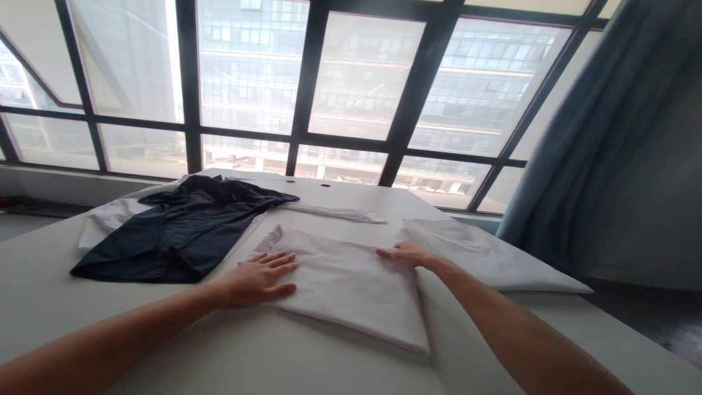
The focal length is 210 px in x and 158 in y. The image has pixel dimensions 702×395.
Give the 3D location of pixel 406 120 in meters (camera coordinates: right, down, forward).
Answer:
(0.391, -0.760, 1.646)

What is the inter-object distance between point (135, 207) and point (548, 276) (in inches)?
42.05

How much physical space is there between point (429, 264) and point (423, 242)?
0.211 meters

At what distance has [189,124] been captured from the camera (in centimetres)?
132.3

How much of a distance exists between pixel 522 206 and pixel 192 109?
2662mm

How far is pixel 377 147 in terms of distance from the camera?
5.592ft

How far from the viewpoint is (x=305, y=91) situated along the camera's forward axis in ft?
4.537

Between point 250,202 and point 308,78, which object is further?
point 308,78

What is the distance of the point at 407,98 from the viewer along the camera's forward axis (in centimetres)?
158.2

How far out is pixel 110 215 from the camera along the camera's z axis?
423 millimetres

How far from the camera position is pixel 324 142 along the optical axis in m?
1.573

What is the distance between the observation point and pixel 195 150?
58.97 inches

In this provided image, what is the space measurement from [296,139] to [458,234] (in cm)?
126.7

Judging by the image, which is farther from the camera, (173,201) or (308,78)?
(308,78)

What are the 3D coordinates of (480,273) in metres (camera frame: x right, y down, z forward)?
(0.270, 0.216, 0.556)

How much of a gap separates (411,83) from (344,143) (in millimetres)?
688

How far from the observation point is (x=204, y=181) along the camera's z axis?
28.21 inches

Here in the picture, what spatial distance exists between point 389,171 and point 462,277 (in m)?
1.593

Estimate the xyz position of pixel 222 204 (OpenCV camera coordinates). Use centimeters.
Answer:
(-43.2, 3.1, 63.6)

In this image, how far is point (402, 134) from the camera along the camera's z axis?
169.4cm
